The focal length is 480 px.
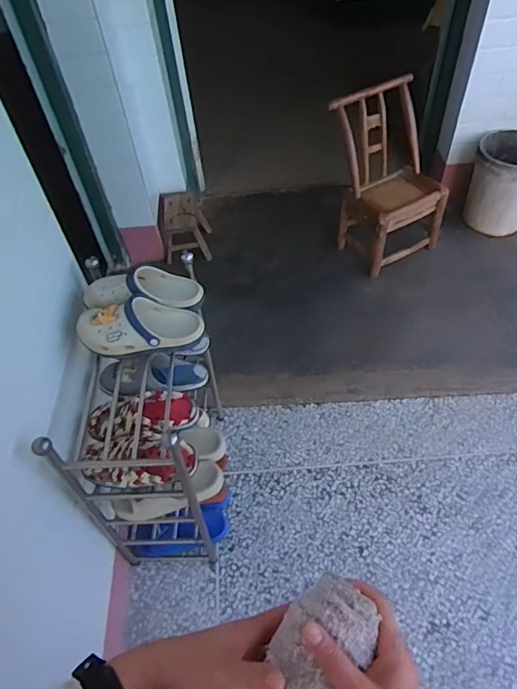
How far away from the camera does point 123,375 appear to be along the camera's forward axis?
1125 mm

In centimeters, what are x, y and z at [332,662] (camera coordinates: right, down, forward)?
(5.5, 23.6, 35.4)

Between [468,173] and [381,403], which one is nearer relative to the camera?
[381,403]

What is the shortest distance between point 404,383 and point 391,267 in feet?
2.286

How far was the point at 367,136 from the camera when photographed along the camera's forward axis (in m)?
2.041

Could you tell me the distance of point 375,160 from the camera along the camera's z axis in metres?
2.135

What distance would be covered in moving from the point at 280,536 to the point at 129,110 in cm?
161.6

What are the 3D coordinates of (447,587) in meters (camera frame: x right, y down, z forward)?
(0.544, 0.698, 1.375)

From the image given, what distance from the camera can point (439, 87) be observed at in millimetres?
2315

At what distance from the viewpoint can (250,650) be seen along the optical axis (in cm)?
39.7

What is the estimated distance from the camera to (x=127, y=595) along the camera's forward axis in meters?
1.404

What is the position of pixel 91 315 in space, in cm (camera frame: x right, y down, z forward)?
(-36.5, -6.4, 104.5)

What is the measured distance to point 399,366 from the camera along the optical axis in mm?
1900

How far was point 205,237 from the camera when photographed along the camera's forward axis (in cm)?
242.9

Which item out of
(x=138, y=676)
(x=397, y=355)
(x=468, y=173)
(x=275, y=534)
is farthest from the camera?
(x=468, y=173)

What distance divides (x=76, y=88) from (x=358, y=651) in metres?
1.773

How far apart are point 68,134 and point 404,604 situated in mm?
1867

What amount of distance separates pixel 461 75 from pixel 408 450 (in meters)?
1.691

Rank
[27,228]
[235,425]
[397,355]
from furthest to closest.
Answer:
1. [397,355]
2. [235,425]
3. [27,228]

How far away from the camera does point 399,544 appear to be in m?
1.445

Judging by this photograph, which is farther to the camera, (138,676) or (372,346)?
(372,346)

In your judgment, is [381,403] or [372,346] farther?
[372,346]

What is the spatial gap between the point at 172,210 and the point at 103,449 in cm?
156.2
